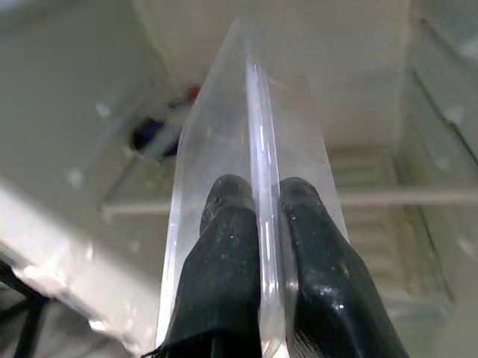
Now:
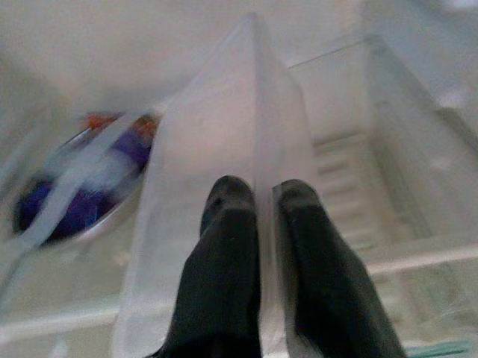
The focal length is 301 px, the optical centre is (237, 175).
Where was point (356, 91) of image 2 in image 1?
[390, 115]
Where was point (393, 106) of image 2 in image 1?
[415, 127]
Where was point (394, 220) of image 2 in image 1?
[400, 210]
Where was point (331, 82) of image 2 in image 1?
[373, 104]
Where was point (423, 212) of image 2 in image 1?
[422, 207]
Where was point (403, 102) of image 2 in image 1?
[421, 124]
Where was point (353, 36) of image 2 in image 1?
[395, 75]
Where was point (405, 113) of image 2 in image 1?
[421, 132]
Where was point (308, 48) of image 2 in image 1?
[363, 77]
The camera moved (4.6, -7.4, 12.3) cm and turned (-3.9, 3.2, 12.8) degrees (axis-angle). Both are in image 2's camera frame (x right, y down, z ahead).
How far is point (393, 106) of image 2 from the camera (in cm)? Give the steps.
Match in image 1: (415, 127)
Lens distortion: small
With the camera's turn undone = (415, 127) rotated by (3.9, -3.2, -12.8) degrees = (379, 71)
Shift in y = 71 − 106 = -35 px
Pixels from centre = 71 − 175 = -104 px
Depth = (focal length × move down − pixels from centre × move ahead) ÷ shift = (301 × (-7.4) − (-104) × 12.3) ÷ (-35) = (-2227.4 − (-1279.2)) ÷ (-35) = -948.2 ÷ (-35) = 27.1 cm
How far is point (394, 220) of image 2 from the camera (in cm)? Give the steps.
Match in image 1: (400, 210)
Lens distortion: small
With the camera's turn undone = (400, 210) rotated by (3.9, -3.2, -12.8) degrees = (380, 155)
Shift in y = 155 − 220 = -65 px
Pixels from centre = 155 − 175 = -20 px
Depth = (focal length × move down − pixels from centre × move ahead) ÷ shift = (301 × (-7.4) − (-20) × 12.3) ÷ (-65) = (-2227.4 − (-246)) ÷ (-65) = -1981.4 ÷ (-65) = 30.5 cm
